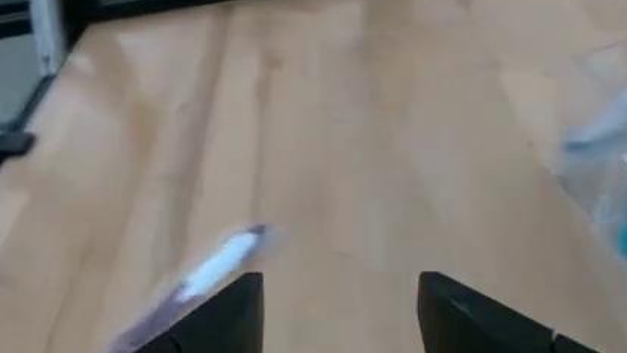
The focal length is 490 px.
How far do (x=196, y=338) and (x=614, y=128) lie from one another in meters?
0.253

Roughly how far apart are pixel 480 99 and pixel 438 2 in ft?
0.534

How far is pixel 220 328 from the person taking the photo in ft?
0.244

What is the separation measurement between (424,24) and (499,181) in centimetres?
21.0

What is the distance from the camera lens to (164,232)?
0.323m

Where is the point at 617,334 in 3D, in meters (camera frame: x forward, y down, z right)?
(0.236, 0.076, 0.146)

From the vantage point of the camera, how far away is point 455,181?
32.2cm

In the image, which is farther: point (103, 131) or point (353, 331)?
point (103, 131)

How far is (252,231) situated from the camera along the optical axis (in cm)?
31.4

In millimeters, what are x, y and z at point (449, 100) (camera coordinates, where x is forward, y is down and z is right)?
(383, -57, 103)

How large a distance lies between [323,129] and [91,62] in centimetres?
28.8

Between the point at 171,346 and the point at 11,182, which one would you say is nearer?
the point at 171,346

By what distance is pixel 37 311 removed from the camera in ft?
0.950

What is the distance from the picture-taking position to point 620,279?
25.6cm

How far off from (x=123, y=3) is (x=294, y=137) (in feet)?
1.094

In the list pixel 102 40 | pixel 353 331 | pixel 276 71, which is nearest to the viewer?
pixel 353 331

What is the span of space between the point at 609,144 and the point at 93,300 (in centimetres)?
30.4

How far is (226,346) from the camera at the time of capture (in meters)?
0.069

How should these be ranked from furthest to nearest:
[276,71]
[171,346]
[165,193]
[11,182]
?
[276,71] → [11,182] → [165,193] → [171,346]

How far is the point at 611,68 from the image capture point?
38.4cm

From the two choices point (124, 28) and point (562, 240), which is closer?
point (562, 240)

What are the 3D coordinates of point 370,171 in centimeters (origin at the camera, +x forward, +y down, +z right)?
(33.9, -0.3, 3.8)

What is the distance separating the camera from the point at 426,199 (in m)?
0.315
